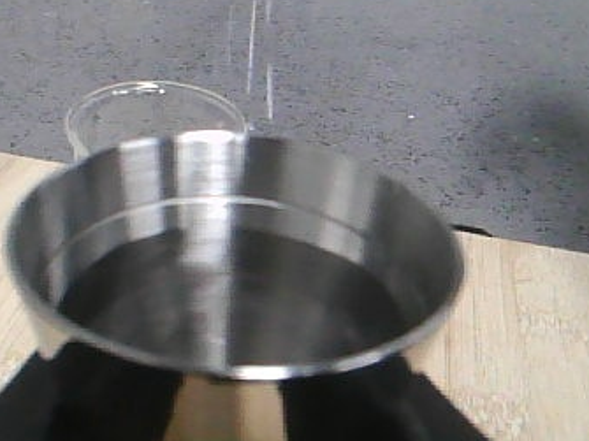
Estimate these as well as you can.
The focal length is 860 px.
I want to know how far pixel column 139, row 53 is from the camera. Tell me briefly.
448 millimetres or so.

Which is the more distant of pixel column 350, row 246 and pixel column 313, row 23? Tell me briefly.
Pixel column 313, row 23, by depth.

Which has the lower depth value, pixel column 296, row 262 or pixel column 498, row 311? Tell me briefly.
Pixel column 296, row 262, by the look of it.

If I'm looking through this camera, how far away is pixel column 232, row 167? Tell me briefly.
Close to 110 millimetres.

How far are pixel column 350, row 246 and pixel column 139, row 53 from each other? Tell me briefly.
They're about 364 millimetres apart.

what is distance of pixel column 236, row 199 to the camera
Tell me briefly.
Close to 109 millimetres.

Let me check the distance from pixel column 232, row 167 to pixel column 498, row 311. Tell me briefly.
I get 187 millimetres.

